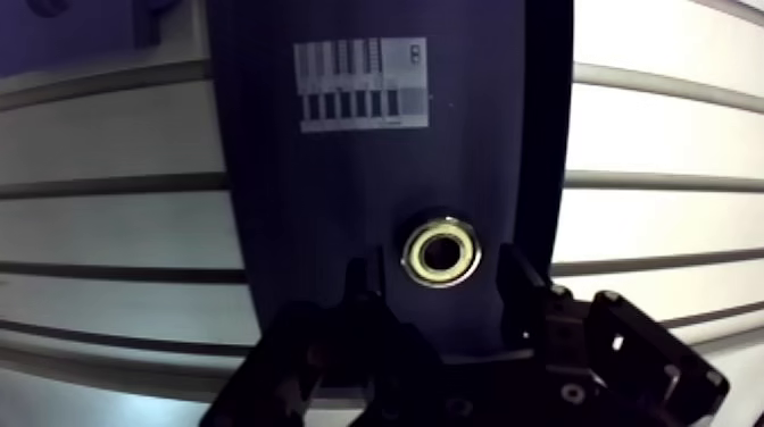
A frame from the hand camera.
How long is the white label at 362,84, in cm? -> Maybe 5 centimetres.
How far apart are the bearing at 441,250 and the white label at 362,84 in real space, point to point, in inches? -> Straight line: 3 inches.
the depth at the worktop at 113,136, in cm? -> Maybe 17 centimetres.
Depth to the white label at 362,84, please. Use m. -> Looks like 0.16 metres.
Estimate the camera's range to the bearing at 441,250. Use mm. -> Estimated at 186 millimetres.
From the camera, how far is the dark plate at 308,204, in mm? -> 183 millimetres.
